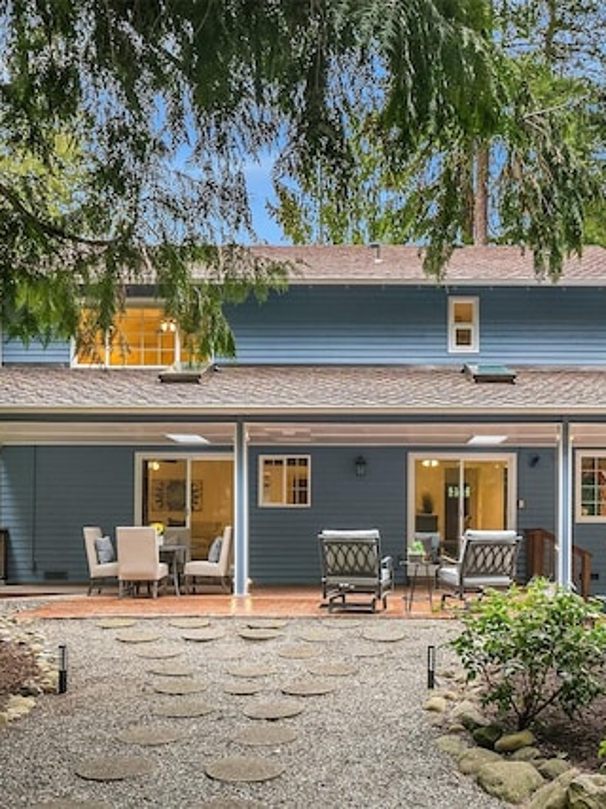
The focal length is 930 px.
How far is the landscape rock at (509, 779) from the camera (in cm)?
491.8
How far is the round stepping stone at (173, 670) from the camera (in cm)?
770.7
